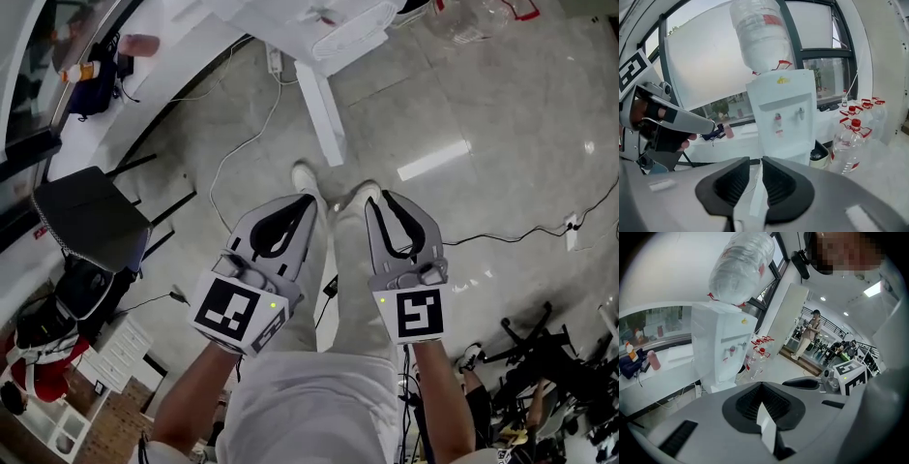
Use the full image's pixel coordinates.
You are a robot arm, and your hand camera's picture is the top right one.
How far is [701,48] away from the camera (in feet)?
2.389

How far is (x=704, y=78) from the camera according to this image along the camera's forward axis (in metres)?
0.876

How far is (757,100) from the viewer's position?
33.0 cm

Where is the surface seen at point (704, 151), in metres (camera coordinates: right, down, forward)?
(-0.678, 0.410, 0.830)

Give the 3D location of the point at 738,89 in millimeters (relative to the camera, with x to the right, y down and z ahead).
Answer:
(-297, -307, 957)

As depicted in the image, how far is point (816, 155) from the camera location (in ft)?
2.222

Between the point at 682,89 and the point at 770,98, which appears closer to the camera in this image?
the point at 770,98

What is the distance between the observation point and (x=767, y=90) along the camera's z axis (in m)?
0.320

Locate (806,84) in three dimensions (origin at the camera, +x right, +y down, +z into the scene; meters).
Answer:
(0.179, -0.132, 0.336)

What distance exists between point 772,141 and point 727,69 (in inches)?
35.47

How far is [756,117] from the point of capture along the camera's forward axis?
0.358 m

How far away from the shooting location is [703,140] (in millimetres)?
875

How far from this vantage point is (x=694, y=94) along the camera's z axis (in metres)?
0.938

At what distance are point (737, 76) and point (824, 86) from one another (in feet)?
3.932

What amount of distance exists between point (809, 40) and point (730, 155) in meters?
1.533

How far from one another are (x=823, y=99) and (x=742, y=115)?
1158 millimetres

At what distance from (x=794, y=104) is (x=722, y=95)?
2.931 ft

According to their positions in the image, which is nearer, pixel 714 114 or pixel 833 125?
pixel 833 125

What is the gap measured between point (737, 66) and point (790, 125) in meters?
0.848

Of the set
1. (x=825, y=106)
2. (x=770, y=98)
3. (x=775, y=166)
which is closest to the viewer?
(x=775, y=166)

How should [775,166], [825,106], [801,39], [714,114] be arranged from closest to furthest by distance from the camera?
1. [775,166]
2. [801,39]
3. [825,106]
4. [714,114]

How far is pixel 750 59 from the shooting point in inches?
14.09

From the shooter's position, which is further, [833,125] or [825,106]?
[825,106]
